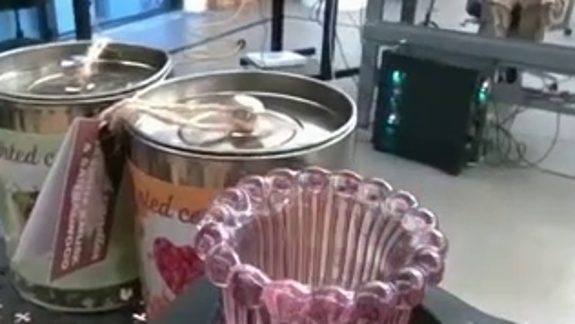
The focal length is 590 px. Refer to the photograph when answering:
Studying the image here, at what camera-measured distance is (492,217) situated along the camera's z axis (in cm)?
227.4

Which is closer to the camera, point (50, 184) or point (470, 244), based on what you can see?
point (50, 184)

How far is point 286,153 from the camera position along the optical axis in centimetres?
16.5

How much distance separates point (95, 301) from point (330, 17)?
3.230m

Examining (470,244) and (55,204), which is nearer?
(55,204)

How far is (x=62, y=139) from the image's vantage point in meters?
0.201

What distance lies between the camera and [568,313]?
1756 millimetres

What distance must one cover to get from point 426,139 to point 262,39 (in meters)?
1.833

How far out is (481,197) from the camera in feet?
7.966

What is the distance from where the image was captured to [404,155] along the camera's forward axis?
2754 mm

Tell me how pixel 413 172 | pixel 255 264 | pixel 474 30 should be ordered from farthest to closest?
pixel 474 30 > pixel 413 172 > pixel 255 264

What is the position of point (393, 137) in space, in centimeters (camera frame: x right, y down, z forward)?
(48.9, -11.0, 276.2)

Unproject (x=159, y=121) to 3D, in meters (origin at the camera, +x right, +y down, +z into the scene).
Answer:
(-0.040, -0.012, 0.182)

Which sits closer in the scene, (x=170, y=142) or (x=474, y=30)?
(x=170, y=142)

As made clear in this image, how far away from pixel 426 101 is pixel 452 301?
8.520 ft

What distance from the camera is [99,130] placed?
180 mm

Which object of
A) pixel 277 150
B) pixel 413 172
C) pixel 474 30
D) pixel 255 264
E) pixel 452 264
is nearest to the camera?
pixel 255 264

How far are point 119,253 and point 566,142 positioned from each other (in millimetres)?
3015

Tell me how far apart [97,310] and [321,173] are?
0.156 m

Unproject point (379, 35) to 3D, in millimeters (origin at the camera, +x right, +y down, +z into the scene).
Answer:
(422, -580, 2785)

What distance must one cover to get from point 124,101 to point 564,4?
2.782m

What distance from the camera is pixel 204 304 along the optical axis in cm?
8.9

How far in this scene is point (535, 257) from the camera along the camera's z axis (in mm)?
2032
